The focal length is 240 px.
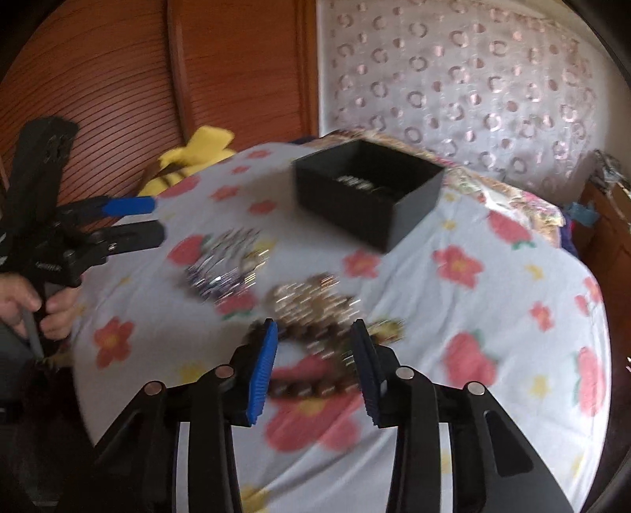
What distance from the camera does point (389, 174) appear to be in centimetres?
28.9

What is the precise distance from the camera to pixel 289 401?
0.434 feet

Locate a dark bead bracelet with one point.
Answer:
(311, 388)

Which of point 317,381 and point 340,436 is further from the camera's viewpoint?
point 317,381

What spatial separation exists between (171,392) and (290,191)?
0.914 feet

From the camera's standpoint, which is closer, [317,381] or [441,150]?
[317,381]

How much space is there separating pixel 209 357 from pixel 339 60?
2355mm

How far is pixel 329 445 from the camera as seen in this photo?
4.40 inches

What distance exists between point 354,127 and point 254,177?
201.8 centimetres

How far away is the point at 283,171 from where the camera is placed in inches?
14.05

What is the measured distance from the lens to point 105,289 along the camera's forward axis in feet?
0.645

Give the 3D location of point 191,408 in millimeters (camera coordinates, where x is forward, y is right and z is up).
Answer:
(61, -39, -45)

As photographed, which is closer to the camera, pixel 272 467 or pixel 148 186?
pixel 272 467

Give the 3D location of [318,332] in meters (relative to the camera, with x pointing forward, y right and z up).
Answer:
(0.153, 0.002, -0.042)

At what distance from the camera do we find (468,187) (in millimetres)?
884

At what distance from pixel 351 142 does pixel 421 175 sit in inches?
3.94

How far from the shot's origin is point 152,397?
6.0cm

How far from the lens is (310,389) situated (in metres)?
0.130
